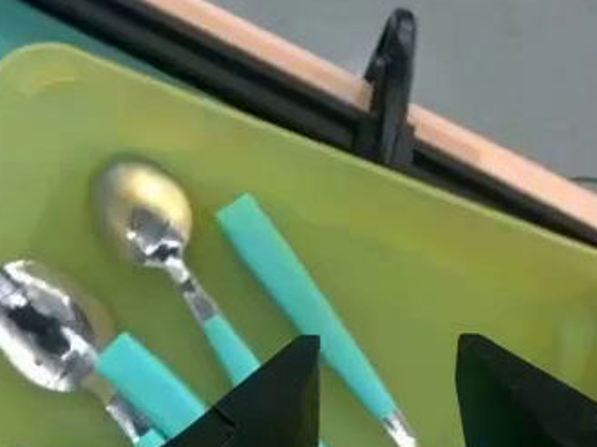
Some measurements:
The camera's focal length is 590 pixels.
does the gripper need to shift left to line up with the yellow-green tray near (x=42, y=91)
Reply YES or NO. YES
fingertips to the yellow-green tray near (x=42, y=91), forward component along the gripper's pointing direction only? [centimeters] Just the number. 12.0
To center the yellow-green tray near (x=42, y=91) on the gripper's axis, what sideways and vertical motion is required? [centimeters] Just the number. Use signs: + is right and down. -11.8, -4.3
